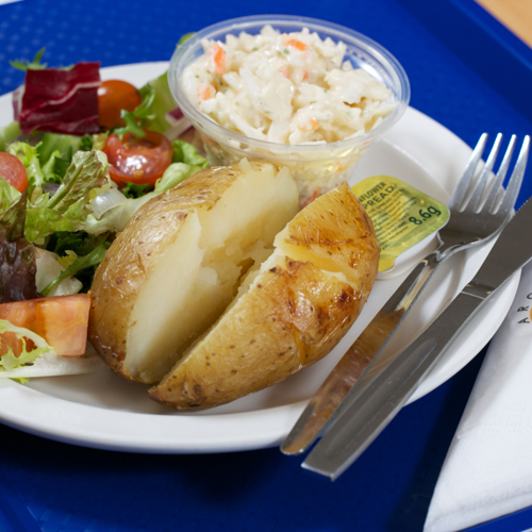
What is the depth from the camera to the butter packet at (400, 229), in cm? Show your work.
Edge pixels: (362, 179), (391, 268)
Actual size across the line of sight ≈ 3.4 cm
Size in pixels = √((391 - 362)² + (268 - 179)²) = 94 px
Focal length ≈ 1500 px
Depth = focal length · actual size / size in pixels = 1500 · 3.4 / 94 = 54.3 cm
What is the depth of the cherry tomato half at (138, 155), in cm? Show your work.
Edge pixels: (103, 150), (172, 150)
Actual size across the line of sight ≈ 2.6 cm
Size in pixels = 172 - 103 = 69 px
Depth = focal length · actual size / size in pixels = 1500 · 2.6 / 69 = 56.5 cm
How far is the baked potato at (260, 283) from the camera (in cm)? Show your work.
Edge pixels: (92, 283), (373, 283)
Actual size across the line of sight ≈ 8.9 cm
Size in pixels = 373 - 92 = 281 px
Depth = focal length · actual size / size in pixels = 1500 · 8.9 / 281 = 47.5 cm
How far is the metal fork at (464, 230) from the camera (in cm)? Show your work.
Edge pixels: (500, 134), (295, 453)
Actual size across the line of sight ≈ 12.9 cm
Size in pixels = √((500 - 295)² + (453 - 134)²) = 379 px
Depth = focal length · actual size / size in pixels = 1500 · 12.9 / 379 = 51.1 cm
